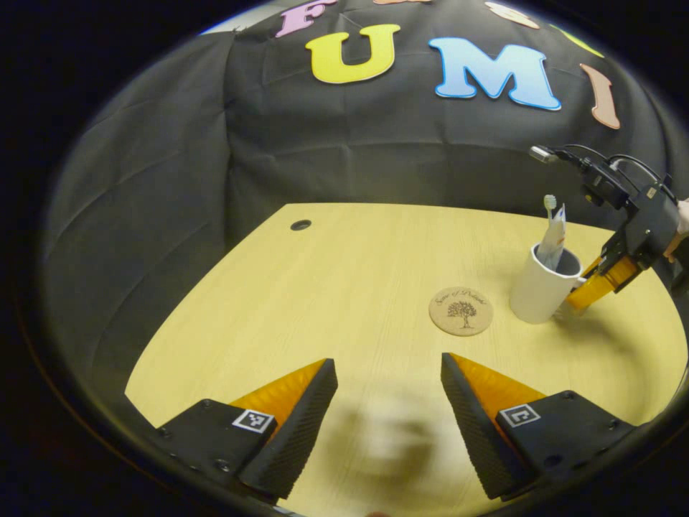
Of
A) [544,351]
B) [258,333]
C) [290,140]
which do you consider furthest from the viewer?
[290,140]

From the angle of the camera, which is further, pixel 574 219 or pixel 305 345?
pixel 574 219

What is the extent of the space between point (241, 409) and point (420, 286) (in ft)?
1.15

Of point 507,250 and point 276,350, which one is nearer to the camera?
point 276,350

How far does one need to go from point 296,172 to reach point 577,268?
879 mm

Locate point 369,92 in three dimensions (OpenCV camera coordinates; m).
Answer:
(0.048, -0.579, 0.532)

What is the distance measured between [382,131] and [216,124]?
74.5cm

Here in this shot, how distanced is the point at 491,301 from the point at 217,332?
1.569 ft

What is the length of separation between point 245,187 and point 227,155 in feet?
0.72

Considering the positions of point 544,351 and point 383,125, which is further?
point 383,125

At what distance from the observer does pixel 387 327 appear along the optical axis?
318mm

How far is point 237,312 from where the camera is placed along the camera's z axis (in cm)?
38.6

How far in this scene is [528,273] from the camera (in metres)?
0.25

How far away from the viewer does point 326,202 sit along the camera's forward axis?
83.3 centimetres

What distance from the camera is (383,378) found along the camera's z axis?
25.2cm

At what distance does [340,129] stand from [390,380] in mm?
773

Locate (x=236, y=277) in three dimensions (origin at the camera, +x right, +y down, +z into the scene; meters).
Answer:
(-0.246, 0.046, 0.478)

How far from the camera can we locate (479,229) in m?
0.49

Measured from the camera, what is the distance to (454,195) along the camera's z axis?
0.64 meters

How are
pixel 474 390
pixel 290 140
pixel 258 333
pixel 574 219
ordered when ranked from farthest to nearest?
pixel 290 140, pixel 574 219, pixel 258 333, pixel 474 390

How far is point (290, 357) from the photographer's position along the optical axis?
29.9 cm

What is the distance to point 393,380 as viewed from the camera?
24.7 centimetres

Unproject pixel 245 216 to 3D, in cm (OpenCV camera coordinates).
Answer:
(-48.3, -22.8, 102.7)
